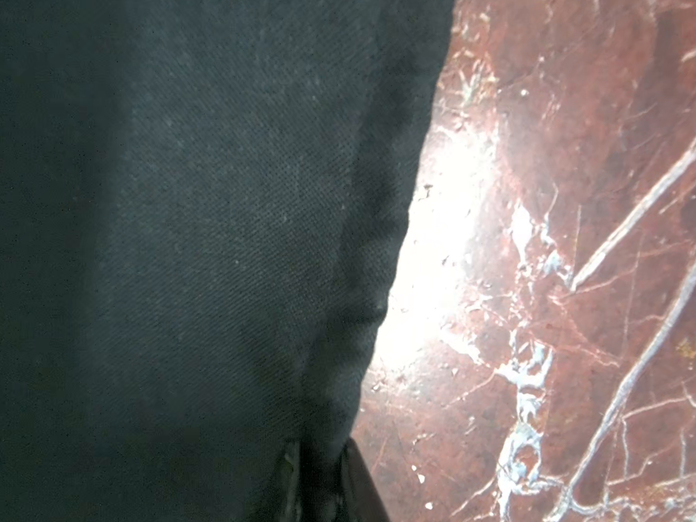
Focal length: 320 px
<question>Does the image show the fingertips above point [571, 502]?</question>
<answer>Yes.</answer>
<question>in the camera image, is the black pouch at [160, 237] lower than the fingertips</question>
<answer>No.</answer>
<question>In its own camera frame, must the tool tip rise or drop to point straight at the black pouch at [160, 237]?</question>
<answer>Up.</answer>
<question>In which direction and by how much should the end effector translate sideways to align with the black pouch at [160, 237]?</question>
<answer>Left by 4.6 centimetres.</answer>
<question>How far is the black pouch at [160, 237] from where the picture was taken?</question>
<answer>Approx. 9.3 centimetres.</answer>
